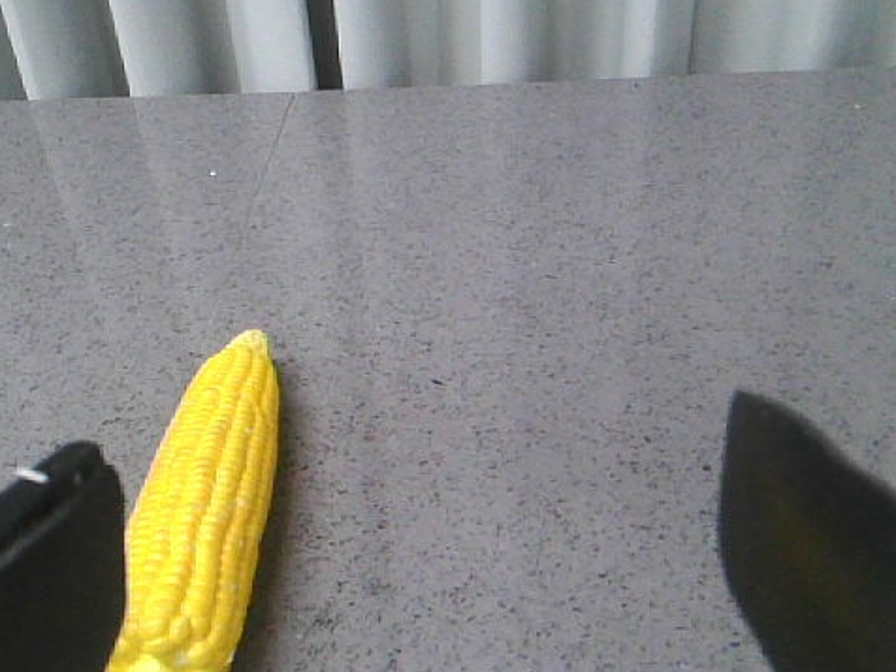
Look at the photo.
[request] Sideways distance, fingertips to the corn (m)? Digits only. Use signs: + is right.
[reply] -0.077
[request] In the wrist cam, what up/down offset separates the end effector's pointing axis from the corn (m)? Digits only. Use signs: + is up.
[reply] -0.128
